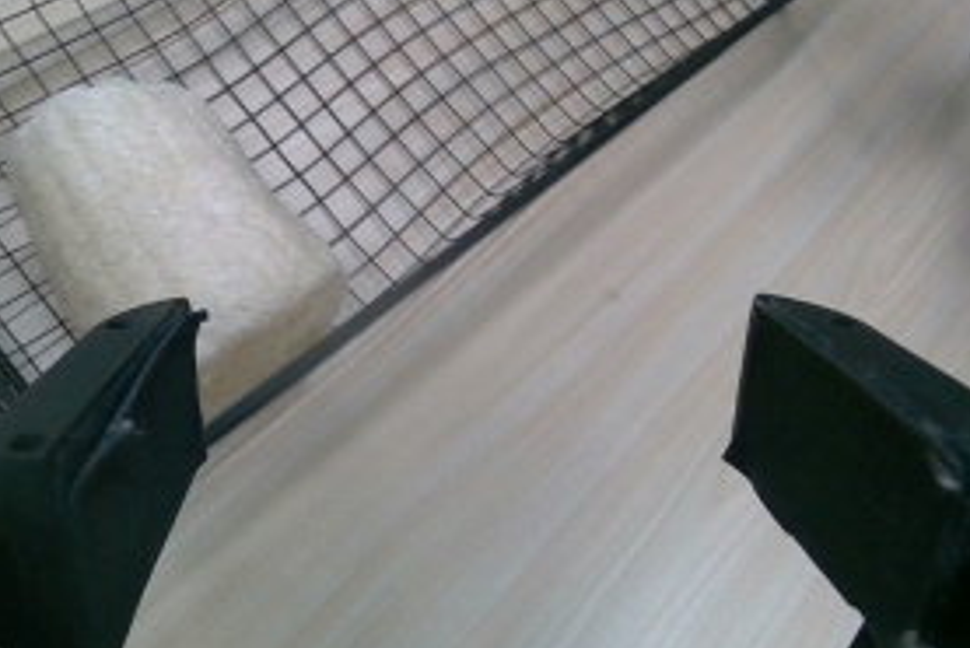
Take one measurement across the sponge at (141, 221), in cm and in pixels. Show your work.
Physical size ~ 8.4 cm
Edge pixels: (41, 105), (273, 372)
Size in the image = sqrt((273 - 41)**2 + (372 - 105)**2) = 354 px
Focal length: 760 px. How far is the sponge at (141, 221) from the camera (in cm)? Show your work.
Depth = focal length * physical size / size in the image = 760 * 8.4 / 354 = 18.0 cm
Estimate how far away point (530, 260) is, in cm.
27.7
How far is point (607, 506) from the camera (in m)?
0.26
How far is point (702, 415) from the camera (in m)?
0.28
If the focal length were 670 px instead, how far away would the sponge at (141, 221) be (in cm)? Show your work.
Depth = focal length * physical size / size in the image = 670 * 8.4 / 354 = 15.9 cm
